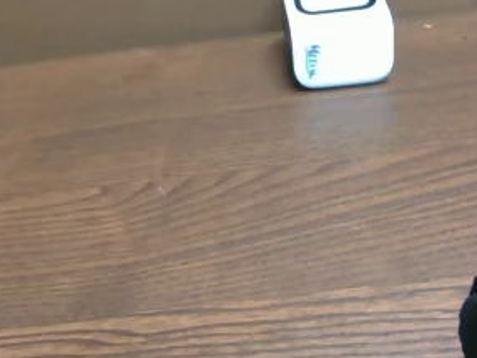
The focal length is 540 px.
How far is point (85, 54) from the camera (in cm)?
65.8
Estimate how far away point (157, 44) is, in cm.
64.8
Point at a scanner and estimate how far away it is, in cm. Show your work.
Location: (334, 19)
Endpoints: (286, 27), (391, 14)
Span in pixels = √((391 - 286)² + (27 - 14)²) = 106 px
Real span ≈ 9.2 cm
Distance from the camera = focal length × real span / span in pixels = 540 × 9.2 / 106 = 46.9 cm
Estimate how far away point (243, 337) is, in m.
0.282
